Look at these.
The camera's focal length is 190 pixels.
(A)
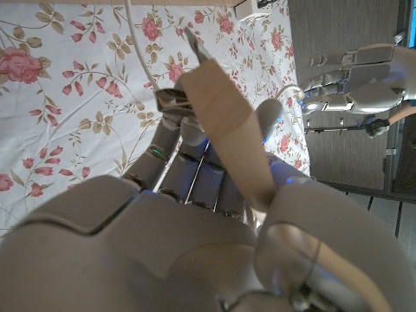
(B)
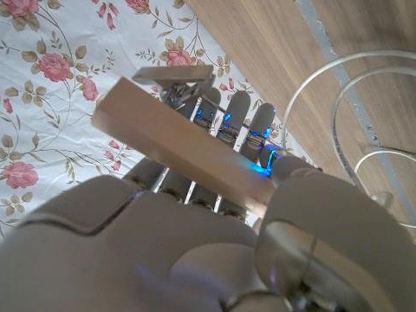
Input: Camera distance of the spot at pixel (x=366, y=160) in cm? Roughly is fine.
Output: 38
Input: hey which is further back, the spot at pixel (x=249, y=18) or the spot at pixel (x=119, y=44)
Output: spot at pixel (x=119, y=44)
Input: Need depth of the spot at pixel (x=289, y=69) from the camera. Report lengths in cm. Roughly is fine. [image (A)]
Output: 97
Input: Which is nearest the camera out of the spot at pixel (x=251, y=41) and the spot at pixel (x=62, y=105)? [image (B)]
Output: spot at pixel (x=251, y=41)
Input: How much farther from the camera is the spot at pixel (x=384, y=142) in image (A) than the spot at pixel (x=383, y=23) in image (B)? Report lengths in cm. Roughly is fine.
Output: 149
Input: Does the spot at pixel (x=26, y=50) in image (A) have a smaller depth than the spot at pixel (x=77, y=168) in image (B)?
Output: yep
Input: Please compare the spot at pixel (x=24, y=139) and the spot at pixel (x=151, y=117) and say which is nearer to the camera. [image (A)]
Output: spot at pixel (x=24, y=139)
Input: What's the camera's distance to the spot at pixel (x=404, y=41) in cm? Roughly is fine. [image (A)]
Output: 138
